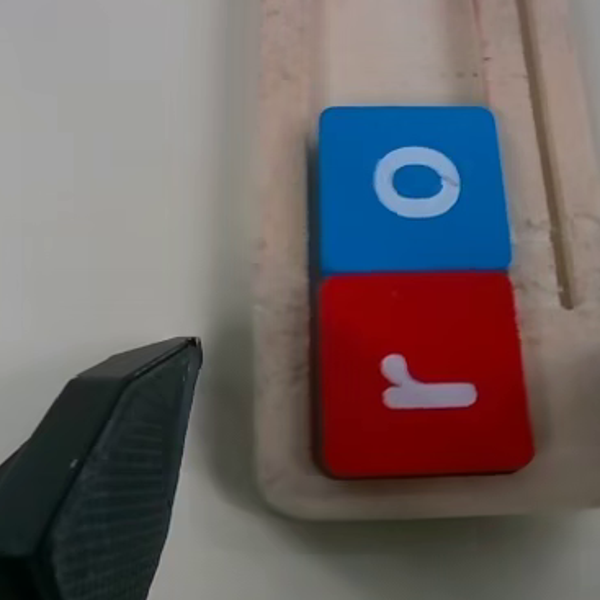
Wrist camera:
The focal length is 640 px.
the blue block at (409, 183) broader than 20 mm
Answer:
yes
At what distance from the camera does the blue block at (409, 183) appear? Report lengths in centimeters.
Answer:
The blue block at (409, 183) sits about 10.6 cm away.
